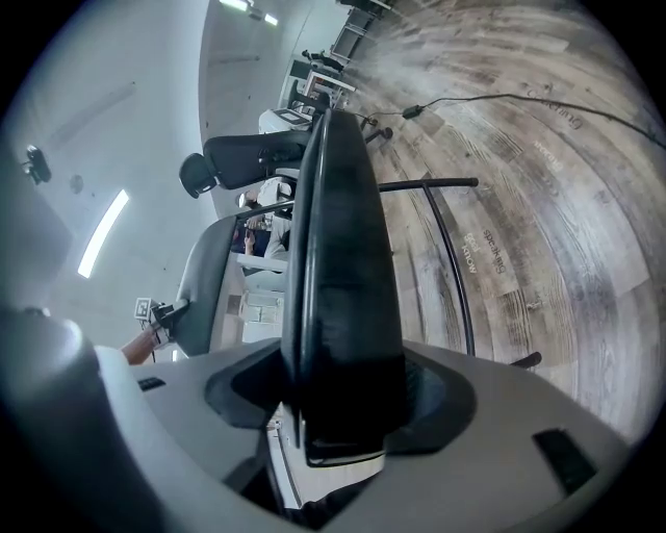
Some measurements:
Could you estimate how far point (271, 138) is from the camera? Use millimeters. 653
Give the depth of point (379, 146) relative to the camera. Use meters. 0.90
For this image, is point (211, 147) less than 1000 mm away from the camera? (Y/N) Y
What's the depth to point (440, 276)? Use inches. 17
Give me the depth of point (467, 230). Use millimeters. 368
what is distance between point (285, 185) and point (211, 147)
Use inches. 56
